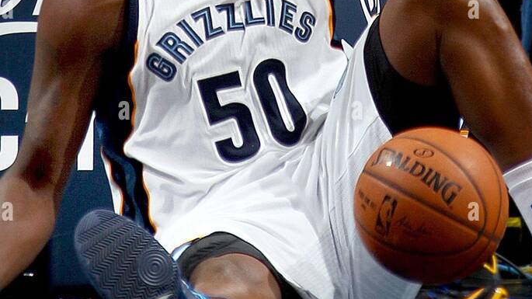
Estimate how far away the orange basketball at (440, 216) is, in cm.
223.2
